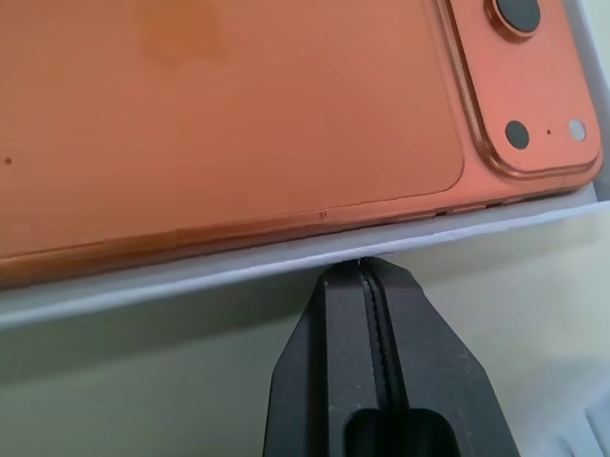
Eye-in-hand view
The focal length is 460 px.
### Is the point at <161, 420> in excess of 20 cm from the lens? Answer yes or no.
No

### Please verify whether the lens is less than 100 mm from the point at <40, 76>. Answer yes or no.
Yes

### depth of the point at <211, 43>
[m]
0.083 m

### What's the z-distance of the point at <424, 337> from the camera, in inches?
2.6 in

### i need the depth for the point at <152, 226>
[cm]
7.4 cm

